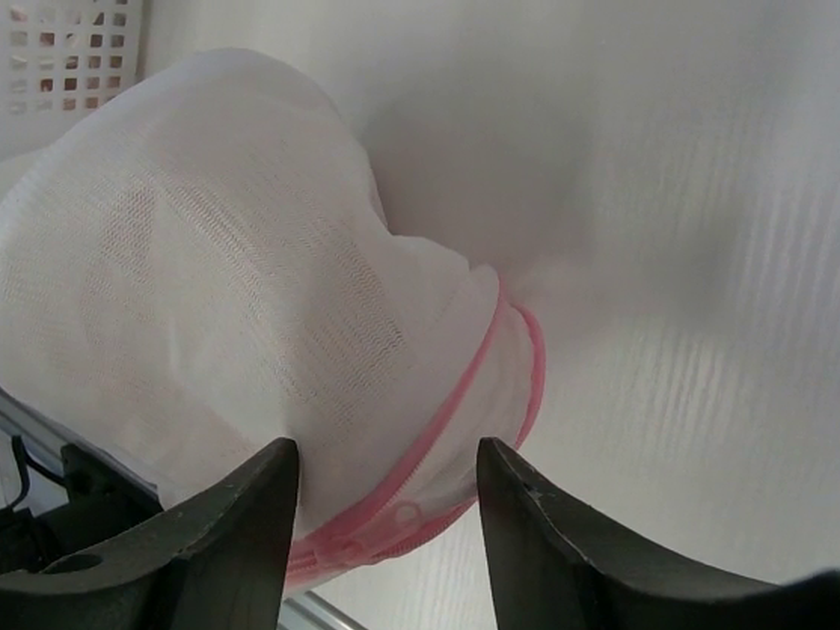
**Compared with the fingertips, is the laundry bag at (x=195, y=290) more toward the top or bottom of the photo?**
The laundry bag at (x=195, y=290) is closer to the top edge than the fingertips.

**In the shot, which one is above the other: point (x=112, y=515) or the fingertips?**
In the shot, the fingertips are above point (x=112, y=515).

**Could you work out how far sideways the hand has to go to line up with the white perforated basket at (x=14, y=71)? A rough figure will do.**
Roughly 17 cm left for the white perforated basket at (x=14, y=71).

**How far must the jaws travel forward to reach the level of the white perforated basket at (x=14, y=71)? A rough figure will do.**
Estimated 19 cm.

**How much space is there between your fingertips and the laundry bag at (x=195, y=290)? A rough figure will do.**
Something like 6 cm.

